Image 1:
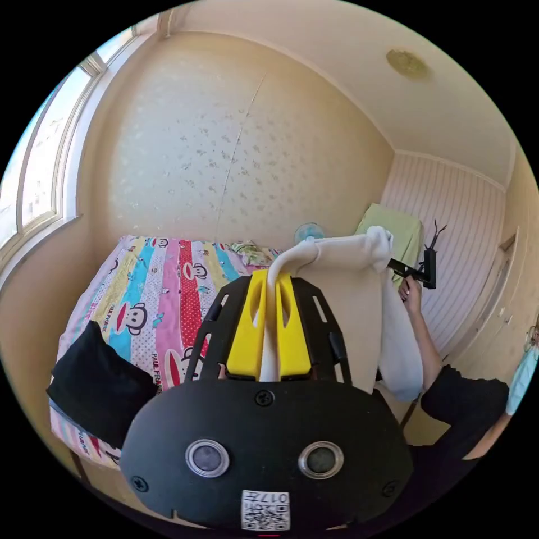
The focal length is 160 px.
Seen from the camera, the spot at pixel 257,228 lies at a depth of 1.62 metres.
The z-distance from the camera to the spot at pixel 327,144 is 1.36 metres.
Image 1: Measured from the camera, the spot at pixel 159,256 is 1.00 metres away.
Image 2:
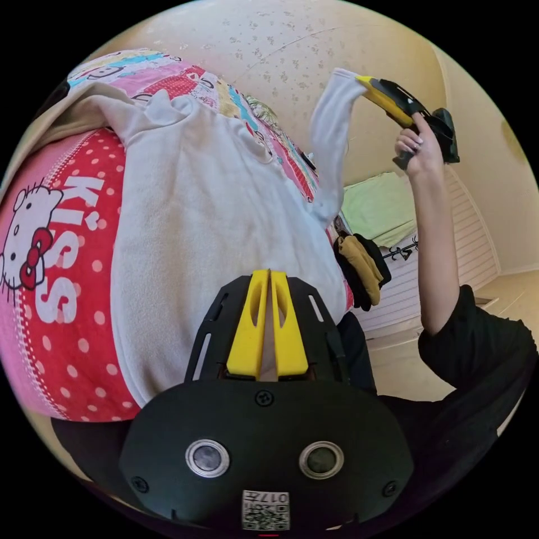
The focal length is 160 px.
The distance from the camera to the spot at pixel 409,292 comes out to 1.89 metres.
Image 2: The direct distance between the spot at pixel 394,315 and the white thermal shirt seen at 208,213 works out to 2.90 metres.
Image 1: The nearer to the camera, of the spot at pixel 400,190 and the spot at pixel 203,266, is the spot at pixel 203,266.
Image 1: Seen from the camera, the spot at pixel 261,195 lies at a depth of 1.44 metres.
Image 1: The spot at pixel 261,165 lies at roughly 1.27 metres from the camera.
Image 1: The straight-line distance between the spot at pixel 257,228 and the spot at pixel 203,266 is 0.78 metres.
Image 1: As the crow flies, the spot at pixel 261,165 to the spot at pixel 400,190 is 2.37 metres.
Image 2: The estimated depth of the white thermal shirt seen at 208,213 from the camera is 0.13 metres.
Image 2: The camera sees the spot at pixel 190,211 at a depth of 0.12 metres.
